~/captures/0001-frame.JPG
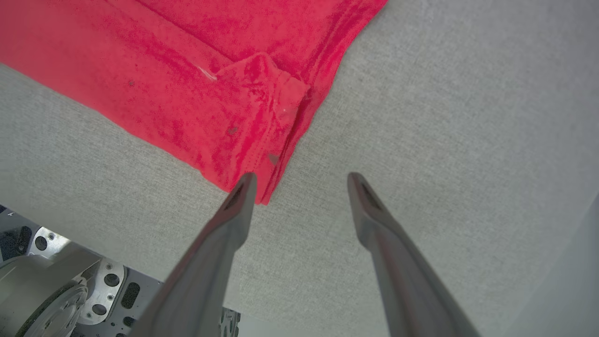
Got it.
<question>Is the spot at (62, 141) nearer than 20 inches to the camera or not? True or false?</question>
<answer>True.</answer>
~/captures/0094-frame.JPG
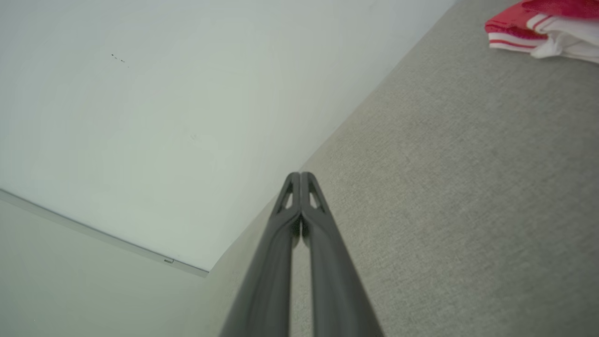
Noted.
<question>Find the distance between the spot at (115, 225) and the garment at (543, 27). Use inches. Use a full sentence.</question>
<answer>The spot at (115, 225) and the garment at (543, 27) sit about 49.9 inches from each other.</answer>
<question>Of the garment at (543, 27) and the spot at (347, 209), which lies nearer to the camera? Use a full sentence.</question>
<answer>In the depth comparison of the garment at (543, 27) and the spot at (347, 209), the closer one is the garment at (543, 27).</answer>
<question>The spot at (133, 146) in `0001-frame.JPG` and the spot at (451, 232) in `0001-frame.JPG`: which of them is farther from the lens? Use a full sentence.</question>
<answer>Of the spot at (133, 146) in `0001-frame.JPG` and the spot at (451, 232) in `0001-frame.JPG`, the camera is farther from the spot at (451, 232) in `0001-frame.JPG`.</answer>
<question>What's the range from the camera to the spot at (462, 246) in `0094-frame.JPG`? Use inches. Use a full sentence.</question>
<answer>The depth of the spot at (462, 246) in `0094-frame.JPG` is 6.3 inches.</answer>
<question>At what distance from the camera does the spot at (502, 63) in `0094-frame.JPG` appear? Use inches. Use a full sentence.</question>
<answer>Measured from the camera, the spot at (502, 63) in `0094-frame.JPG` is 8.2 inches away.</answer>
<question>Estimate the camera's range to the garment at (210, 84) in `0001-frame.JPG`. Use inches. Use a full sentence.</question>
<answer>The distance between the lens and the garment at (210, 84) in `0001-frame.JPG` is 6.1 inches.</answer>
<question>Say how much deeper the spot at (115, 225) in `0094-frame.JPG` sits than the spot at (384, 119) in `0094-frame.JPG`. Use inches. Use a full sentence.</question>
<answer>The camera's distance to the spot at (115, 225) in `0094-frame.JPG` is greater than its distance to the spot at (384, 119) in `0094-frame.JPG` by 23.9 inches.</answer>
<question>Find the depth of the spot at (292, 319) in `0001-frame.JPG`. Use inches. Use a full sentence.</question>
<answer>The distance between the camera and the spot at (292, 319) in `0001-frame.JPG` comes out to 8.2 inches.</answer>
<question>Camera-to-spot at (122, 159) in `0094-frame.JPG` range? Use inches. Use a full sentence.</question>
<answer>The range from the camera to the spot at (122, 159) in `0094-frame.JPG` is 29.4 inches.</answer>
